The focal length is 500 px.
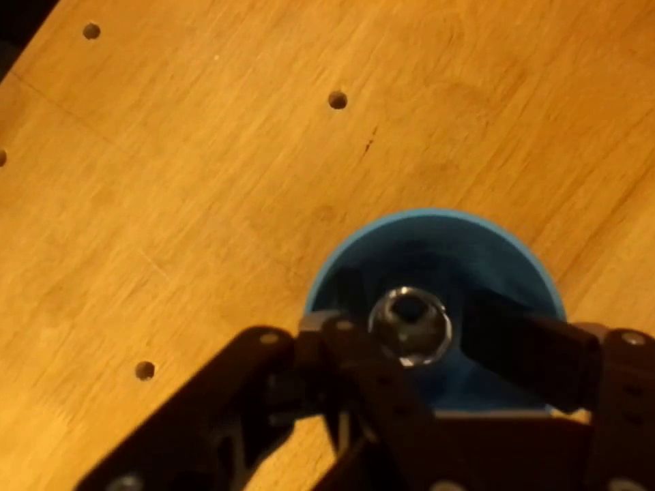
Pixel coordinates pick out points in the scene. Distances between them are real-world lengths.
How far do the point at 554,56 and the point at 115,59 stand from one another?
0.22 metres

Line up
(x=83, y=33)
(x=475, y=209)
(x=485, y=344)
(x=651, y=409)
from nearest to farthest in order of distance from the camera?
(x=651, y=409)
(x=485, y=344)
(x=475, y=209)
(x=83, y=33)

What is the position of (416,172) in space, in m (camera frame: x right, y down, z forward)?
(0.042, -0.034, 0.236)

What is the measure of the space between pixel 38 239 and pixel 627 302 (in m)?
0.28

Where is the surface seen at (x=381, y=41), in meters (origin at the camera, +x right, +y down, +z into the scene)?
(0.026, -0.099, 0.243)

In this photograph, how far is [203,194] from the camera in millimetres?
246

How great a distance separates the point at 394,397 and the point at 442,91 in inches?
7.21

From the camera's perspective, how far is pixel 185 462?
0.267 feet

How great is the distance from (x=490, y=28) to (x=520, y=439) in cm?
20.7

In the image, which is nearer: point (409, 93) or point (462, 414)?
point (462, 414)

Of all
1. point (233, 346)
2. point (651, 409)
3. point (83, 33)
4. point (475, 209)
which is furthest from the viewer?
point (83, 33)

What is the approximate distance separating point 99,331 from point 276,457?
0.347 ft

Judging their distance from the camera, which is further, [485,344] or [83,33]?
[83,33]

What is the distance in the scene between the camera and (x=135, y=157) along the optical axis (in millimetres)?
251

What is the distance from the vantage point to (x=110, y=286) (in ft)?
0.81

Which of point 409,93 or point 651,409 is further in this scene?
point 409,93

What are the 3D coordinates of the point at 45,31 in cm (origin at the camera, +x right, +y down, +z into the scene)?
(-14.7, -11.2, 26.3)

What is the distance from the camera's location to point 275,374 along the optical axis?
0.11 meters

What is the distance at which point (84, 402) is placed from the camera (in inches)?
9.57

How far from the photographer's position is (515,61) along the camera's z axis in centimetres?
23.6

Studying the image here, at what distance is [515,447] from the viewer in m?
0.09

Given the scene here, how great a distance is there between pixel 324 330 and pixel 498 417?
0.05m

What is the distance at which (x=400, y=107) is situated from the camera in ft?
0.79
